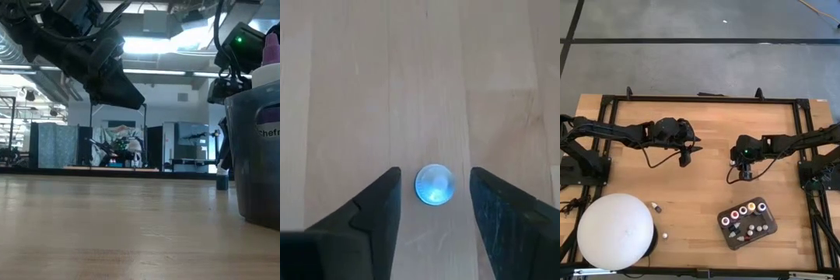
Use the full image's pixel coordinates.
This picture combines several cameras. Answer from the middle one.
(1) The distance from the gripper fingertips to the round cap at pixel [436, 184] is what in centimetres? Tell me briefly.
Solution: roughly 2.7 centimeters
